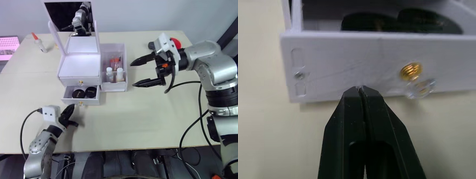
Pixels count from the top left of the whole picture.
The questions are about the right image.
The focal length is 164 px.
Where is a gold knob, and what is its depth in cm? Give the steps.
Position in the image: (411, 69)
Endpoints: (405, 80), (415, 62)
Size in the image = sqrt((415 - 405)**2 + (80 - 62)**2) = 21 px
Actual size ~ 1.2 cm
Distance = focal length * actual size / size in the image = 164 * 1.2 / 21 = 9.4 cm
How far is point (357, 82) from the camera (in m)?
0.10
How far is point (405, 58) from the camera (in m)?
0.09
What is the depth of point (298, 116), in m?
0.12
